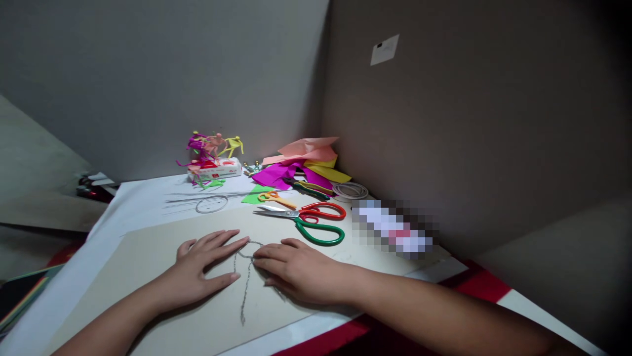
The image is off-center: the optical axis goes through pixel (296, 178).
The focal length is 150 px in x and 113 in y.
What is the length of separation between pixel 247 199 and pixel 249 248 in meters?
0.18

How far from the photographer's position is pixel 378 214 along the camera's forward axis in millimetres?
356

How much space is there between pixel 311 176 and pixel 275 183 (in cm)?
12.6

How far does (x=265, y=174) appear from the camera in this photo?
0.53 meters

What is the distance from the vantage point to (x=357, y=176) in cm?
51.5

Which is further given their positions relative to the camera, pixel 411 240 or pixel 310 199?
pixel 310 199

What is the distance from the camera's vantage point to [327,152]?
1.774 feet

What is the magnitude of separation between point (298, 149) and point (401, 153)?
0.35 metres

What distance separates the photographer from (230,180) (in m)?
0.54

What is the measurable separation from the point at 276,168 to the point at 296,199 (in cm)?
19.9

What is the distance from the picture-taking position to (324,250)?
295 mm

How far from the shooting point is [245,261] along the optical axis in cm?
27.8

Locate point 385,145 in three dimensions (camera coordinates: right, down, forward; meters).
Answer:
(0.322, -0.157, 0.559)

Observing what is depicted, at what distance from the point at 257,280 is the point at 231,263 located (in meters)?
0.06

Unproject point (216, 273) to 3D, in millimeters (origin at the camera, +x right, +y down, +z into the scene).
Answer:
(-136, 214, 259)

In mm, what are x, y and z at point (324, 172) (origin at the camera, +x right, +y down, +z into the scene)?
(94, -26, 535)

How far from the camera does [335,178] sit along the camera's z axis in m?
0.52

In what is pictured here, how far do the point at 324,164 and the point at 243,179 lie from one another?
0.30m

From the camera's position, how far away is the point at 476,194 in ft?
1.28
